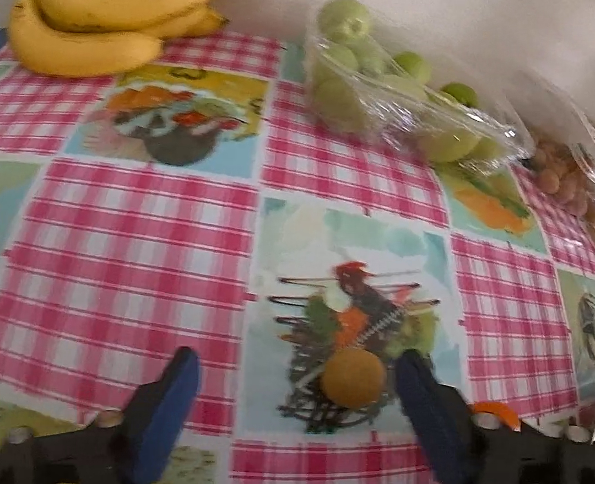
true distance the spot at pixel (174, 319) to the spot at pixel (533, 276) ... 25 centimetres
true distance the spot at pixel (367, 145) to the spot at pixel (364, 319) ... 13 centimetres
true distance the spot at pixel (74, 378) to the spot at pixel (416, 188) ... 22 centimetres
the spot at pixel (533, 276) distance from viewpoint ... 21 centimetres
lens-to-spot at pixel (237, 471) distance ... 11 centimetres
